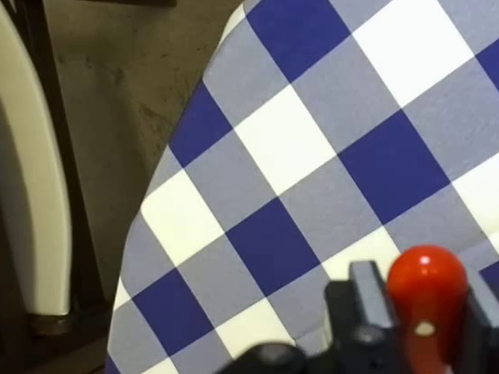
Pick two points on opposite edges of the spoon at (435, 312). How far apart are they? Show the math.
Physical size ≈ 3.0 cm
Edges: (415, 246), (451, 363)
Size in pixels = √((451 − 415)² + (363 − 246)²) = 122 px
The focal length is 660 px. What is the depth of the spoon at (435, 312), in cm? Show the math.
Depth = focal length × physical size ÷ size in pixels = 660 × 3.0 ÷ 122 = 16.2 cm
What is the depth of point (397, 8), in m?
0.31
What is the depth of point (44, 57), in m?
1.08
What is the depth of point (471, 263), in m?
0.32
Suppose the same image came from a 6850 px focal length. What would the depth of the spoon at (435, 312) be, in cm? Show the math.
Depth = focal length × physical size ÷ size in pixels = 6850 × 3.0 ÷ 122 = 168.4 cm
